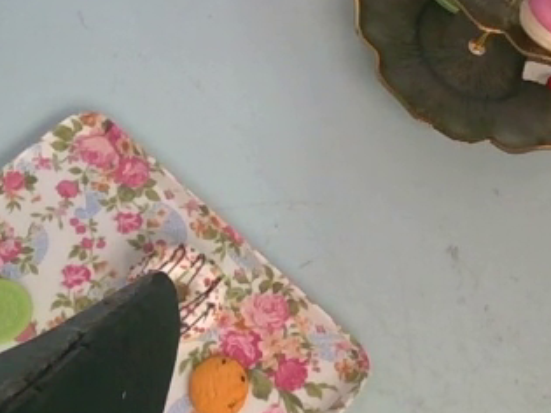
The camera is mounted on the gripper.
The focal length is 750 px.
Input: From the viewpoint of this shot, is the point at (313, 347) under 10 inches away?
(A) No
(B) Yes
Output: A
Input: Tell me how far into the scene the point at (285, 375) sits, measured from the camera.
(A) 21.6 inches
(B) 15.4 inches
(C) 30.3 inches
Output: A
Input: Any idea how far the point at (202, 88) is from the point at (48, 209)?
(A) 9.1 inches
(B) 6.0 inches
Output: B
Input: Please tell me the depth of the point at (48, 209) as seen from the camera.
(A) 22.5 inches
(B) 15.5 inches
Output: A
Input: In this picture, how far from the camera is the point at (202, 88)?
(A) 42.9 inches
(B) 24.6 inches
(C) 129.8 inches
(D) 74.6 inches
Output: B
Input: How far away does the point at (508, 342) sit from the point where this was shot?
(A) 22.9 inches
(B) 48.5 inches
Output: A
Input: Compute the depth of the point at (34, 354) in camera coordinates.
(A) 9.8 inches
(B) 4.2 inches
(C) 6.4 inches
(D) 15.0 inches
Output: B
